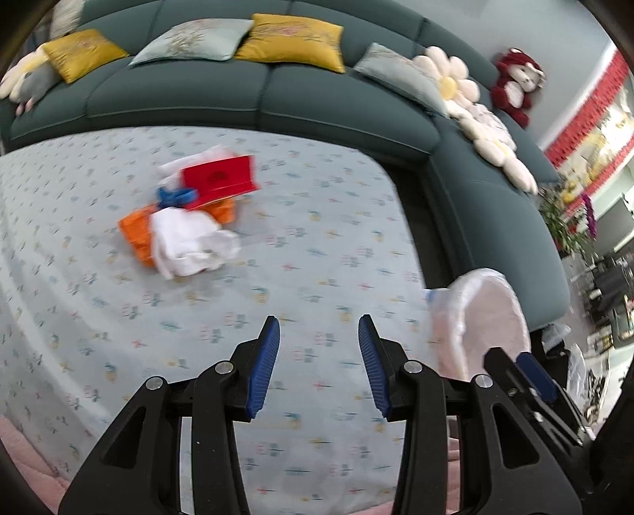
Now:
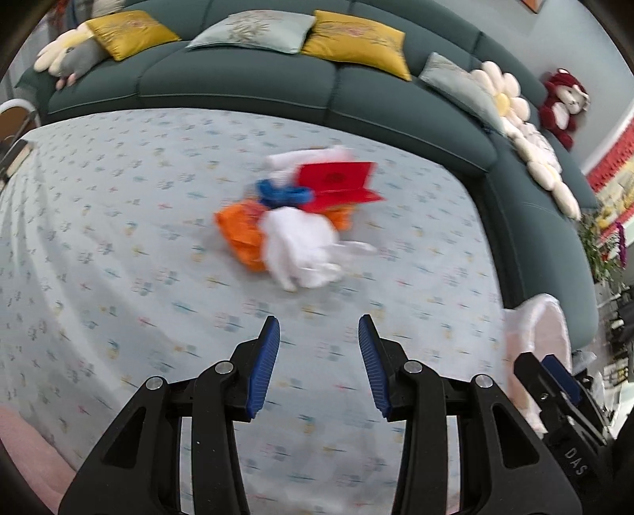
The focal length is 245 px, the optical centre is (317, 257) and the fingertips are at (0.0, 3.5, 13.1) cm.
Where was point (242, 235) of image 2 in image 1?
[141, 237]
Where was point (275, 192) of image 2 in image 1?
[167, 196]
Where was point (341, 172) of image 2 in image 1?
[222, 170]
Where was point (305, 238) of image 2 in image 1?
[183, 233]
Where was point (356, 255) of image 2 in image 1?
[225, 243]
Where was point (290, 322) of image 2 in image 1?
[177, 308]
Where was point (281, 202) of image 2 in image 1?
[171, 204]
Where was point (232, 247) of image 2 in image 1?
[134, 248]
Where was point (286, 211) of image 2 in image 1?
[165, 211]
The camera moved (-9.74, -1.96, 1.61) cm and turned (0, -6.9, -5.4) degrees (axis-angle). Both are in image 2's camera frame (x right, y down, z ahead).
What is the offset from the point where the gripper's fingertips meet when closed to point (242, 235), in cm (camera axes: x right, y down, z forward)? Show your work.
Match in image 1: (141, 237)
Lens distortion: too large to triangulate
Depth ~ 22.5 cm
Right of the camera ~ -7.2 cm
Down from the camera ~ -2.1 cm
Offset = (right, down, depth) - fingertips = (-7.2, -2.1, 22.5) - (0.0, 3.5, 13.1) = (-7.2, -5.6, 9.4) cm
Is that point where the fingertips would close? no
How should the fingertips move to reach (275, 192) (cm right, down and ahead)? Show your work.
Match in image 1: (167, 196)
Lens distortion: too large to triangulate
Depth ~ 25.5 cm
Right of the camera ~ -4.6 cm
Down from the camera ~ -7.0 cm
Offset = (right, down, depth) - fingertips = (-4.6, -7.0, 25.5) - (0.0, 3.5, 13.1) = (-4.6, -10.5, 12.4) cm
Is that point where the fingertips would close? no
